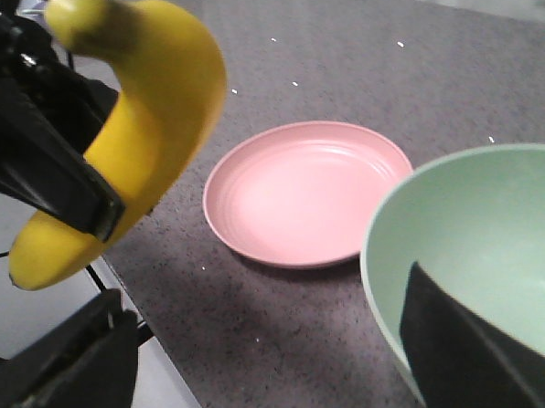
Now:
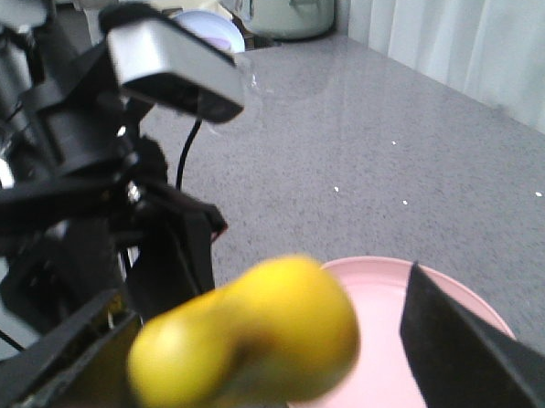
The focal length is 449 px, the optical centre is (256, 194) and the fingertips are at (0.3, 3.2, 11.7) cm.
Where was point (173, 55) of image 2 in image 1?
out of view
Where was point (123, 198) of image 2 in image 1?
[22, 67]
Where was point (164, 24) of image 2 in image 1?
out of view
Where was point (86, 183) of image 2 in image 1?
out of view
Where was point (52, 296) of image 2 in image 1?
out of view
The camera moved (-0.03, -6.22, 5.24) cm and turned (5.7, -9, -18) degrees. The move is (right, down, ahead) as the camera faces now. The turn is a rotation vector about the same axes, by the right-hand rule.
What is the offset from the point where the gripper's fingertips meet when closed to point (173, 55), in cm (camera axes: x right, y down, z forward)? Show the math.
In image 1: out of view, so can't triangulate
Depth by eye ≈ 17.0 cm
Right of the camera = (x − centre x) × depth ÷ focal length = (173 − 256) × 17.0 ÷ 449 = -3.1 cm
Down from the camera = (y − centre y) × depth ÷ focal length = (55 − 194) × 17.0 ÷ 449 = -5.3 cm
From the fingertips = (right, down, depth) − fingertips = (-3.1, -5.3, 17.0) − (0.3, 3.2, 11.7) = (-3.4, -8.5, 5.3) cm
If I closed now, would that point be between the fingertips? no
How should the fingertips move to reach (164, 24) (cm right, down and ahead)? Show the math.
In image 1: out of view, so can't triangulate
Depth by eye ≈ 17.2 cm
Right of the camera = (x − centre x) × depth ÷ focal length = (164 − 256) × 17.2 ÷ 449 = -3.5 cm
Down from the camera = (y − centre y) × depth ÷ focal length = (24 − 194) × 17.2 ÷ 449 = -6.5 cm
From the fingertips = (right, down, depth) − fingertips = (-3.5, -6.5, 17.2) − (0.3, 3.2, 11.7) = (-3.8, -9.7, 5.5) cm
If I closed now, would that point be between the fingertips? no
